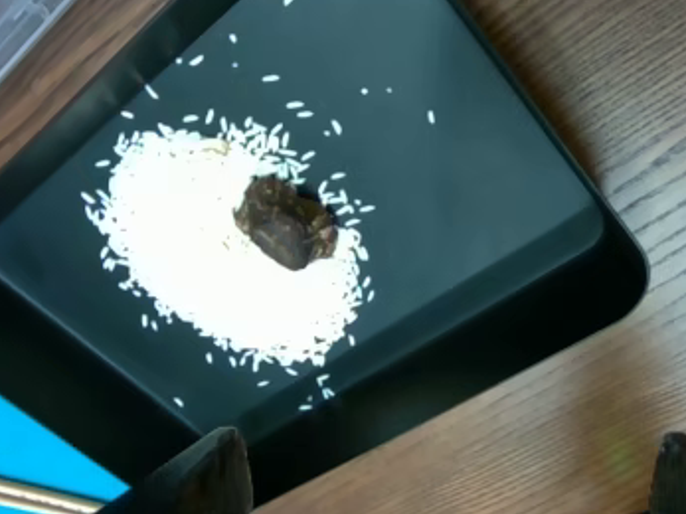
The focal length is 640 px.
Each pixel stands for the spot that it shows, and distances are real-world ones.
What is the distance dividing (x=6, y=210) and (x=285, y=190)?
129 millimetres

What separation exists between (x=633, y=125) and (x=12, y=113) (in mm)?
253

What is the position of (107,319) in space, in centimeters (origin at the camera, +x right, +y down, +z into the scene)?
(-11.3, 3.0, 33.8)

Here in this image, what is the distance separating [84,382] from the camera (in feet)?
1.14

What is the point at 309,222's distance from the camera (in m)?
0.27

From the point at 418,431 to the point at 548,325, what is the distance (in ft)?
0.38

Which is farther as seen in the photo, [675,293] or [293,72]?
[675,293]

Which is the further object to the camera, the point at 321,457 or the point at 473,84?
the point at 321,457

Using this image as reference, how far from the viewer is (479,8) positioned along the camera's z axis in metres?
0.23

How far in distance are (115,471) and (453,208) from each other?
8.36 inches

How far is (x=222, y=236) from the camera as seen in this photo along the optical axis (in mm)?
297

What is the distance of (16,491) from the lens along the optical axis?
1.393 feet

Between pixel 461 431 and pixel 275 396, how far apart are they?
0.10m

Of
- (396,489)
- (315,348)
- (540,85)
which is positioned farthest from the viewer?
(396,489)

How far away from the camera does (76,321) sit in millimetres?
343

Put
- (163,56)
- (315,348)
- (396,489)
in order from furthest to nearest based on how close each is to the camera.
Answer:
(396,489) → (315,348) → (163,56)

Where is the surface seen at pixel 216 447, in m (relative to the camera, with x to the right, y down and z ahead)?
(-0.016, 0.025, 0.090)

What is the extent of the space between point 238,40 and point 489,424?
225mm

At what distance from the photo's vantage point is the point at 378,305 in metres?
0.30

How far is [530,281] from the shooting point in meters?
0.28

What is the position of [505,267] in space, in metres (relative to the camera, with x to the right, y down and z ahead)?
(0.073, 0.005, 0.280)

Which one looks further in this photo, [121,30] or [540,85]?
[121,30]

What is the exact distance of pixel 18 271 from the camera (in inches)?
13.08
